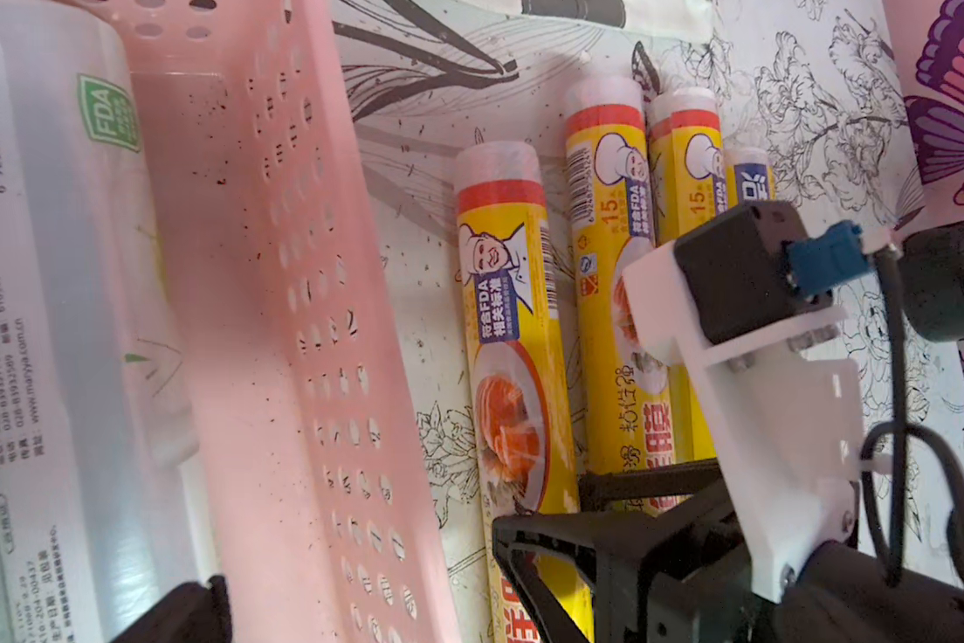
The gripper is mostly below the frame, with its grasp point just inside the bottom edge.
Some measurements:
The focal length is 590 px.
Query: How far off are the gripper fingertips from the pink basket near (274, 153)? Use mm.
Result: 158 mm.
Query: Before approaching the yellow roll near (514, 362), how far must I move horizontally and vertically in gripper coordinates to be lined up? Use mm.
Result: 3 mm right / 44 mm down.
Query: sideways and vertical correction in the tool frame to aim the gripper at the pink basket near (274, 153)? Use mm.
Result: 77 mm left / 36 mm up.
